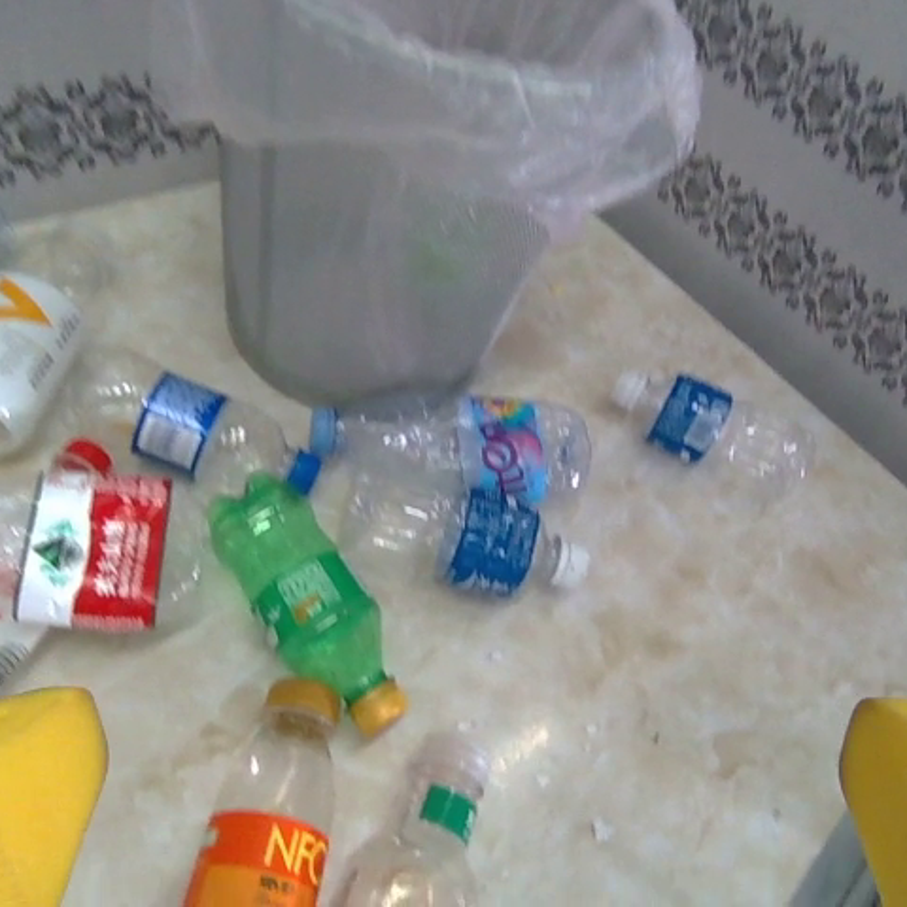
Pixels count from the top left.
(1) An instruction says 'move ___ from the red-label bottle located at (93,548) to reach the green bottle located at (301,596)' in the camera's view. Which word would make it wrong, right or left?
Solution: Left
(2) To push the red-label bottle located at (93,548) off the farther of the photo's left and right edges, which side of it do I poke, left or right?
Solution: Left
(3) Which way should the green bottle located at (301,596) be pushed to move it toward the nearest side edge of the photo, right or left?
Solution: Left
